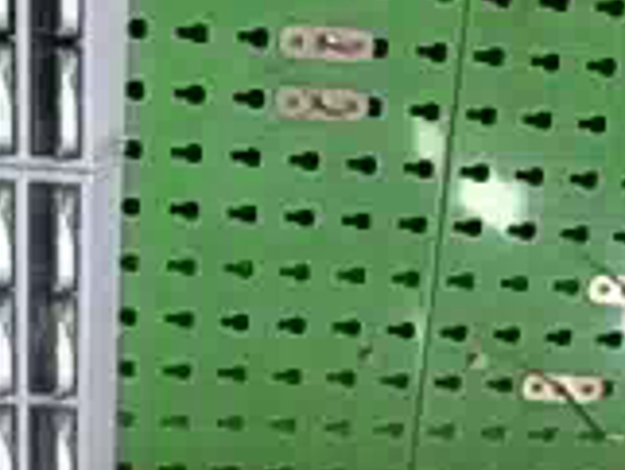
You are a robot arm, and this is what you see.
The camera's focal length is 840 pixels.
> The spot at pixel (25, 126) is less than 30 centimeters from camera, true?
No
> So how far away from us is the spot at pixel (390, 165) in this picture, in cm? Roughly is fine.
About 80 centimeters
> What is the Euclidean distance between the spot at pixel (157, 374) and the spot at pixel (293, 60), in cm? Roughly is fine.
About 34 centimeters
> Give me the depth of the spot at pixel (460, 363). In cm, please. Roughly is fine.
About 86 centimeters
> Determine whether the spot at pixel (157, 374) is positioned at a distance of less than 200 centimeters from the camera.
Yes
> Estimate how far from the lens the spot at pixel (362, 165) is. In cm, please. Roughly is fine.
About 83 centimeters
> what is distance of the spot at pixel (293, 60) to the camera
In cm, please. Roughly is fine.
About 77 centimeters
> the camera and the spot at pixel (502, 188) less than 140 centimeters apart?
Yes
